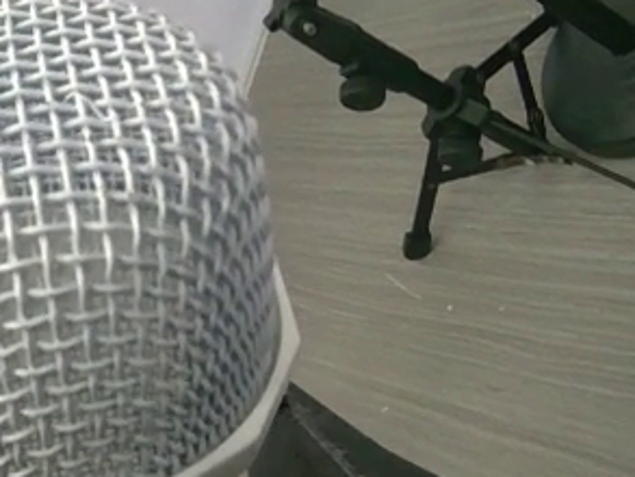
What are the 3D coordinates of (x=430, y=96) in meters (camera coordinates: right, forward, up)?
(0.054, 0.513, 0.072)

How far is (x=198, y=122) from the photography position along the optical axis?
0.088 m

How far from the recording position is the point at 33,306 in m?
0.080

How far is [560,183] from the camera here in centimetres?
56.7

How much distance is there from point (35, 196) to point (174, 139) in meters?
0.014

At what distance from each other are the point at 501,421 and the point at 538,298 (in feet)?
0.230

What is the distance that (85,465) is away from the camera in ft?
0.284

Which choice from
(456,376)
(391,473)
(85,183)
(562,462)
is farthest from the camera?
(456,376)

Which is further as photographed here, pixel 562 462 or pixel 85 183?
pixel 562 462

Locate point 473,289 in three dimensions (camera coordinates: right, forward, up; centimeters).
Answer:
(8.7, 58.6, -3.0)

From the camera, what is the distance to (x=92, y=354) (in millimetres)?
83

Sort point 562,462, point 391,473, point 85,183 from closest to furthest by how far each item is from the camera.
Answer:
point 85,183, point 391,473, point 562,462

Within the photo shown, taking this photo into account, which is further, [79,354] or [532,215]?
[532,215]

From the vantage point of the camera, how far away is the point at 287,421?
0.127m

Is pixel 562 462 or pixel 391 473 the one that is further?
pixel 562 462

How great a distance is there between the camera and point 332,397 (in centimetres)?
63.6

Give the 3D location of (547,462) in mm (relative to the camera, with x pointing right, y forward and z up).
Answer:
(112, 511, -114)

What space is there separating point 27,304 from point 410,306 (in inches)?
21.39

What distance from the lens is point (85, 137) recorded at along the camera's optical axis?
8.3 centimetres

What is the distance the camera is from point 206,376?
9.1 cm
